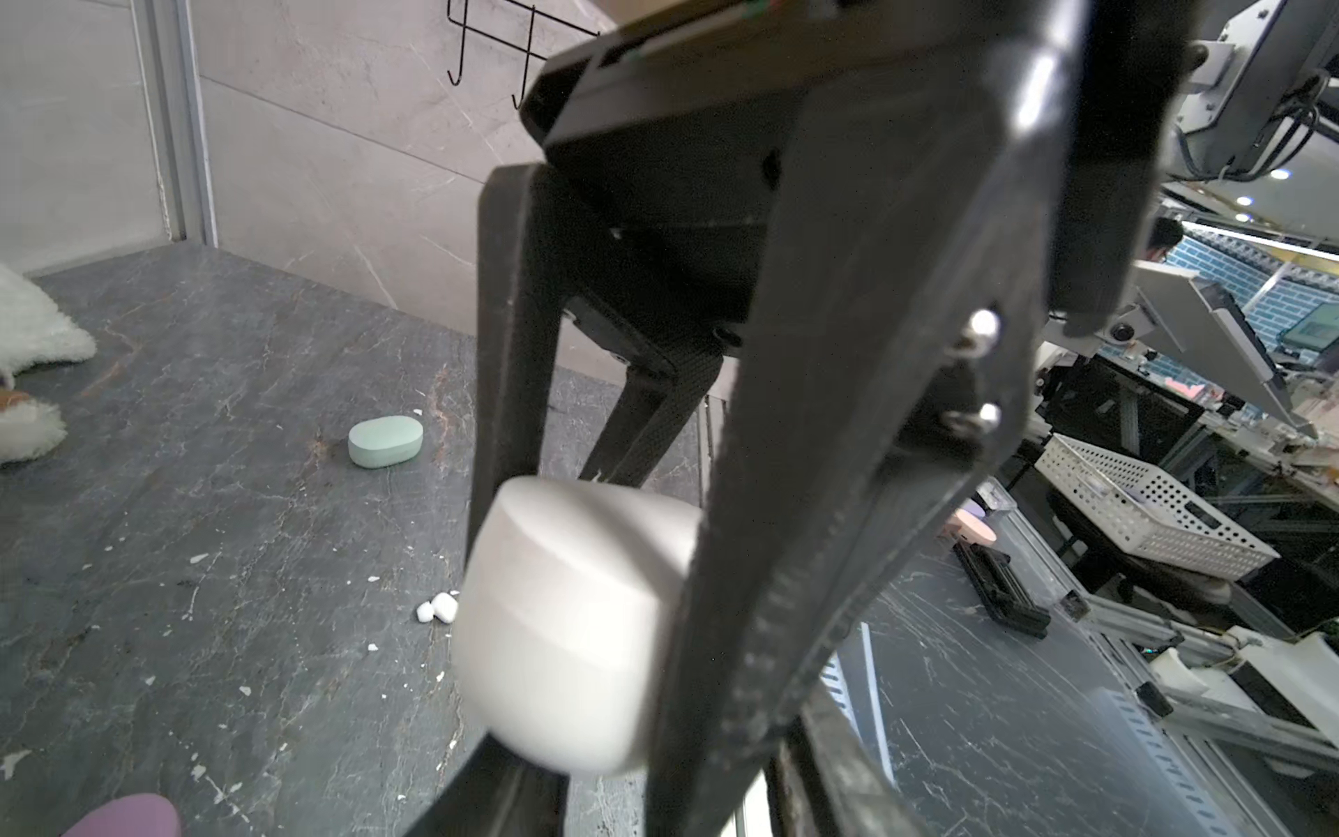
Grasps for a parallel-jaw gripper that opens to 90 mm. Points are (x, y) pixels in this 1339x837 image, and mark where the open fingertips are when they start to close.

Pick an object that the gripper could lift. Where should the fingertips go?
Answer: [[345, 440], [428, 456]]

